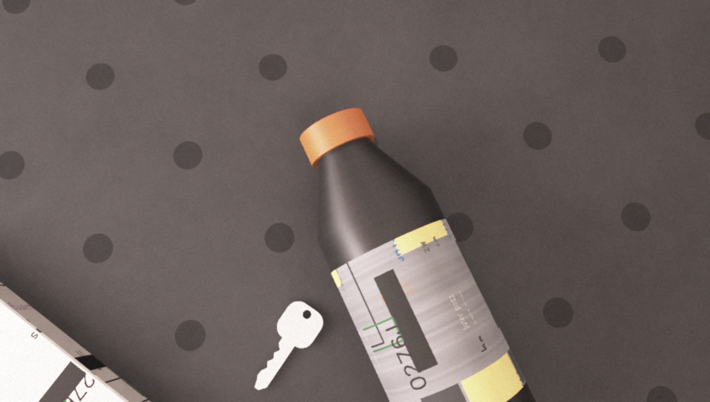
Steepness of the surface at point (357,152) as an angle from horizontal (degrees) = 29
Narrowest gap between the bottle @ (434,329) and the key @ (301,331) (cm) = 1.9
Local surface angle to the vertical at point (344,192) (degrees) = 56
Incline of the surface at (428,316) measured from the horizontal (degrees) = 2
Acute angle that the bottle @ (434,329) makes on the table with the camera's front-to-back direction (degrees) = 28
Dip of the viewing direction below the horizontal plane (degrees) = 80
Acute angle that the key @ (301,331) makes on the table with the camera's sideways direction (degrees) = 56
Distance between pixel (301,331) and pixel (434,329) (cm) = 7.3
